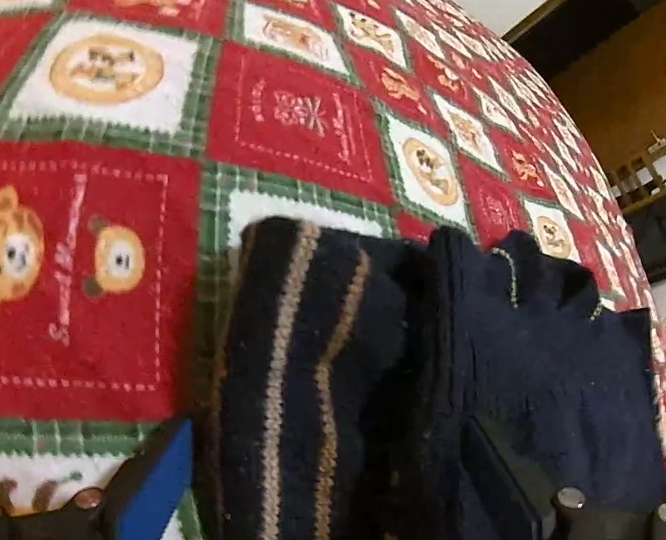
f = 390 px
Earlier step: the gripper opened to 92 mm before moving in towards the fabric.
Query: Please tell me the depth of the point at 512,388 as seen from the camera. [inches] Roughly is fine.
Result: 5 inches
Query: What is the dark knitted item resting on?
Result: A red, white and green patterned cover
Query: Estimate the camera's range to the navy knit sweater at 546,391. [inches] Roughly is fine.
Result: 6 inches
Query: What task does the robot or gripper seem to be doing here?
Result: It seems to be folding or handling a piece of clothing.
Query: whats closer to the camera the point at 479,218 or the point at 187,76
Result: the point at 187,76
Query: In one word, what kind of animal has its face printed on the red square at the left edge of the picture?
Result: Bear
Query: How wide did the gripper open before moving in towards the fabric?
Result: 92 mm
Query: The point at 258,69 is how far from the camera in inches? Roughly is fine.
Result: 7 inches
